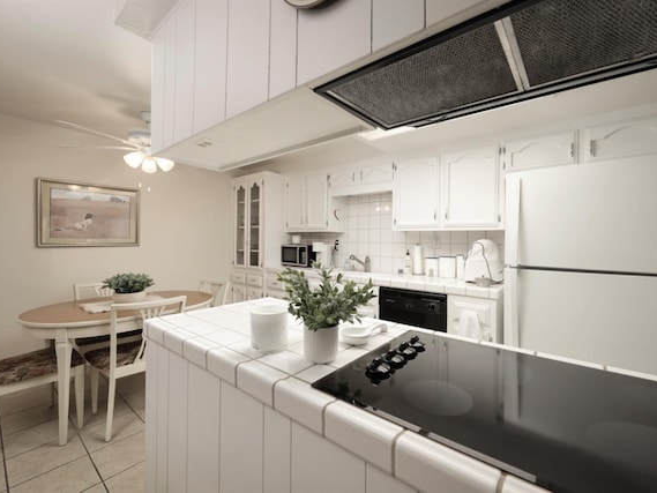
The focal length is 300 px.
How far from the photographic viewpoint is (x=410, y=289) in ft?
7.83

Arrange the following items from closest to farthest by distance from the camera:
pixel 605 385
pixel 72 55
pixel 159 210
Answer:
pixel 605 385 < pixel 72 55 < pixel 159 210

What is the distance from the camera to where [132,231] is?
332cm

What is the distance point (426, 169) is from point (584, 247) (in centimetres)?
136

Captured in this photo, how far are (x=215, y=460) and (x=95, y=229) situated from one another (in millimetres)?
3082

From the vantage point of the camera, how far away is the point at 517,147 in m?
2.13

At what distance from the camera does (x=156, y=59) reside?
129 cm

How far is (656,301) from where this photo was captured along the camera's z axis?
137 cm

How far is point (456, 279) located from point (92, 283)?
340 centimetres

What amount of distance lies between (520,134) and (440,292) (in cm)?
129

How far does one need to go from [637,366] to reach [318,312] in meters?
1.72

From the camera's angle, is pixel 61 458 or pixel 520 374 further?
pixel 61 458

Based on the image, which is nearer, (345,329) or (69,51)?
(345,329)

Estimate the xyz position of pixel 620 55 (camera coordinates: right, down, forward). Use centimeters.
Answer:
(63, -41, 63)

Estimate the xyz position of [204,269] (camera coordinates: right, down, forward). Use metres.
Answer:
(-1.62, 0.30, 3.98)

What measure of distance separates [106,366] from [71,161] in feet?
6.98

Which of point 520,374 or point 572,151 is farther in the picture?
point 572,151

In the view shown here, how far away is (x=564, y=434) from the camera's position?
519mm

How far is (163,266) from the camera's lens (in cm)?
359

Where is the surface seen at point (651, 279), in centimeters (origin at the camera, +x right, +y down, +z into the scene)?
(153, 16, 137)

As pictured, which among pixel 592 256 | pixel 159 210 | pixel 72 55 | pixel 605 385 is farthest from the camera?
pixel 159 210

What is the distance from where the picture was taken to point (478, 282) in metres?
2.19

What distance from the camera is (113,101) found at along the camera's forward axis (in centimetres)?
238
